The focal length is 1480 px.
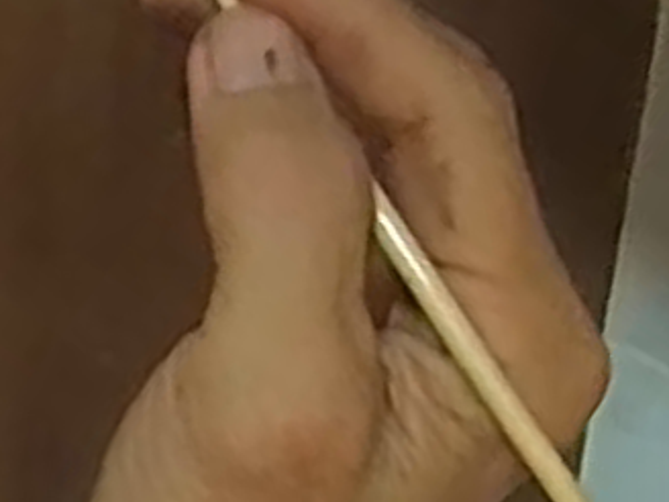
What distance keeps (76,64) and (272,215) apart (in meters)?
0.078

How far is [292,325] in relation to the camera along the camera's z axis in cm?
19.1

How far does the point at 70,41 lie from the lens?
25.4 centimetres

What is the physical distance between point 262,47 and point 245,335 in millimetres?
42

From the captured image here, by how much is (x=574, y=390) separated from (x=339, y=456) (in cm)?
4.3

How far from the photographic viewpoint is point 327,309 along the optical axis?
0.630ft

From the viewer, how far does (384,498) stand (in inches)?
8.24

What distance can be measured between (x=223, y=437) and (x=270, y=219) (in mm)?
29

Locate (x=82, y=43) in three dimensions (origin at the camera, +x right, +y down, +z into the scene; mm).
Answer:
(-42, -35, 256)

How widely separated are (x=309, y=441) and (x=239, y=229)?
29 mm

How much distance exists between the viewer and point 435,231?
215 mm

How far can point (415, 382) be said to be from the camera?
21.0cm

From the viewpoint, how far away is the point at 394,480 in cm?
20.9

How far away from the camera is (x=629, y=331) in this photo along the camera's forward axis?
1.136 ft

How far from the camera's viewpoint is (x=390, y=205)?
0.216m

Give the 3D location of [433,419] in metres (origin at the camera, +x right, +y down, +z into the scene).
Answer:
(0.014, 0.024, 0.211)

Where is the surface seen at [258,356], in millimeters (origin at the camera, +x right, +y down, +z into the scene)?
(-10, 14, 192)
